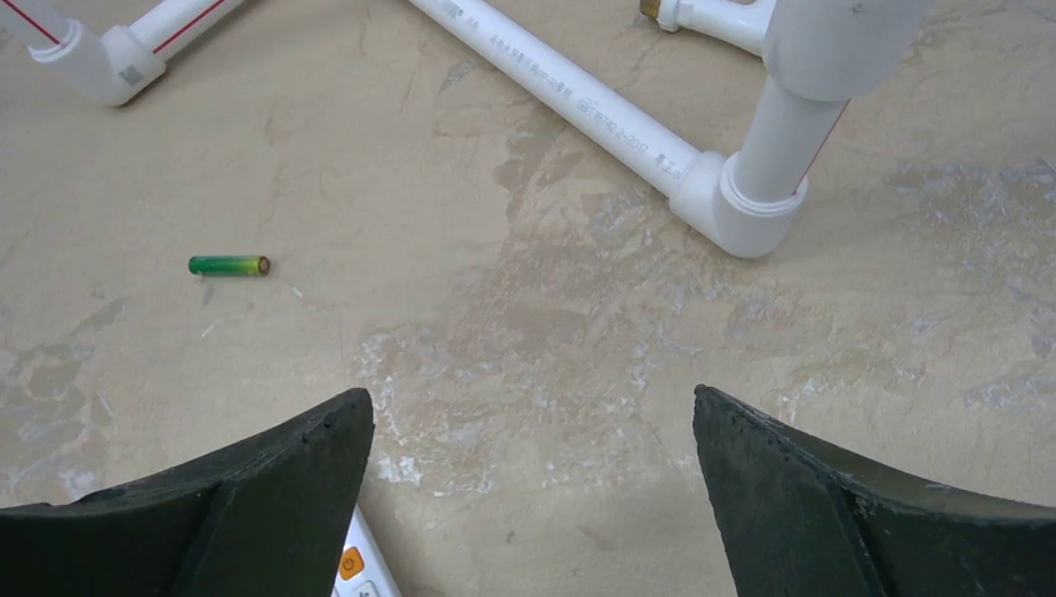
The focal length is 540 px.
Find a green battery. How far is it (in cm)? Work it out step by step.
Pixel: (207, 264)
Endpoints: (188, 266), (270, 266)
Size in the image = 270 - 188 = 82 px
Actual size: about 4.6 cm
Depth = focal length * actual size / size in the image = 540 * 4.6 / 82 = 30.3 cm
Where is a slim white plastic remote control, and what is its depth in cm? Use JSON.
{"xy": [361, 571], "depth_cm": 20.9}
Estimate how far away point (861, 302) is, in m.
0.238
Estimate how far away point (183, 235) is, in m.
0.311
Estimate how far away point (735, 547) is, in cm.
11.5
